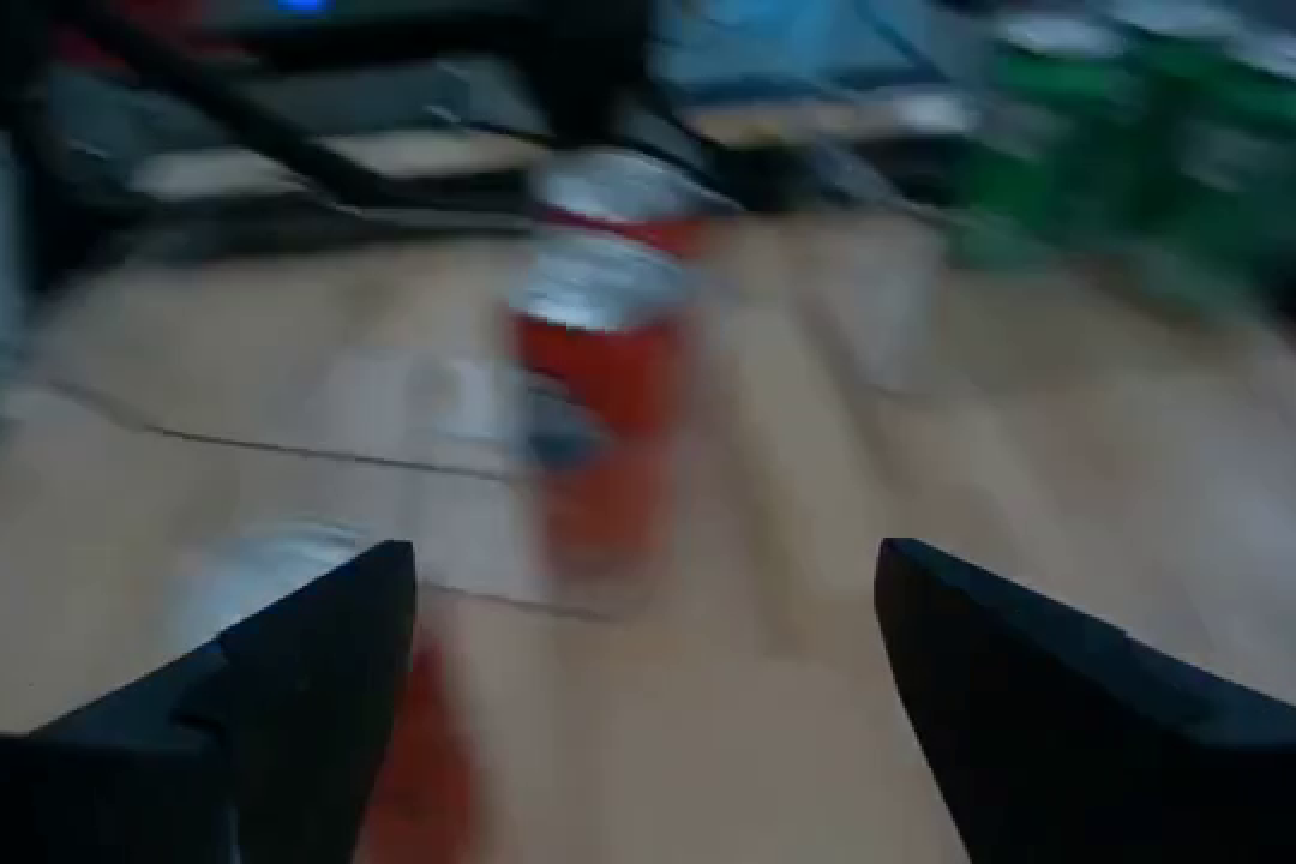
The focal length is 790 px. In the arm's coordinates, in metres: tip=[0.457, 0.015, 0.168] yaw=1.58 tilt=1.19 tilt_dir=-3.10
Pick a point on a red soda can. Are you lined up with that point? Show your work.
Red soda can: pixel (598, 303)
Where the gripper would land if it went straight down: below the picture
Error right in the picture ≈ -0.001 m
Error up in the picture ≈ 0.146 m
Picture right, in the arm's axes = (cos(yaw), sin(yaw)) = (cos(1.58), sin(1.58)) = (-0.009, 1.000)
Picture up, in the arm's axes = (-sin(yaw), cos(yaw)) = (-1.000, -0.009)
Move = error right × picture right + error up × picture up = -0.001 × (-0.009, 1.000) + 0.146 × (-1.000, -0.009) = (-0.146, -0.002) m
Goal = tip + move = (0.457, 0.015) + (-0.146, -0.002) = (0.311, 0.013) m
Distance to move = √((-0.146)² + (-0.002)²) = 0.146 m
Lined up (within 0.02 m)? 0.146 ≥ 0.02, so no
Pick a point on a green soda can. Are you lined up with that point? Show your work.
Green soda can: pixel (1232, 226)
Where the gripper would land if it went straight down: below the picture
Error right in the picture ≈ 0.309 m
Error up in the picture ≈ 0.279 m
Picture right, in the arm's axes = (cos(yaw), sin(yaw)) = (cos(1.58), sin(1.58)) = (-0.009, 1.000)
Picture up, in the arm's axes = (-sin(yaw), cos(yaw)) = (-1.000, -0.009)
Move = error right × picture right + error up × picture up = 0.309 × (-0.009, 1.000) + 0.279 × (-1.000, -0.009) = (-0.282, 0.306) m
Goal = tip + move = (0.457, 0.015) + (-0.282, 0.306) = (0.175, 0.321) m
Distance to move = √((-0.282)² + 0.306²) = 0.416 m
Lined up (within 0.02 m)? 0.416 ≥ 0.02, so no
